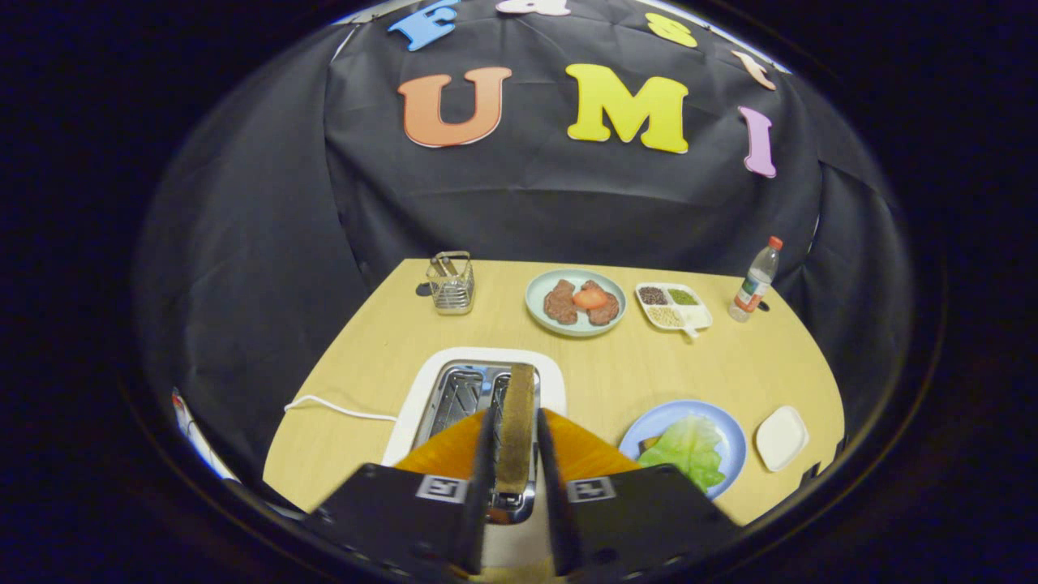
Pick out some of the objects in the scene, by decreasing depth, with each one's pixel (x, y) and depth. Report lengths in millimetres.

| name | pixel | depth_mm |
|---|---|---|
| light green plate | [541, 285] | 575 |
| tomato slice | [592, 298] | 516 |
| brown meat patty | [559, 306] | 515 |
| brown meat patty | [601, 316] | 485 |
| metal wire basket | [450, 275] | 477 |
| white compartment dish | [696, 317] | 476 |
| green lettuce leaf | [689, 443] | 234 |

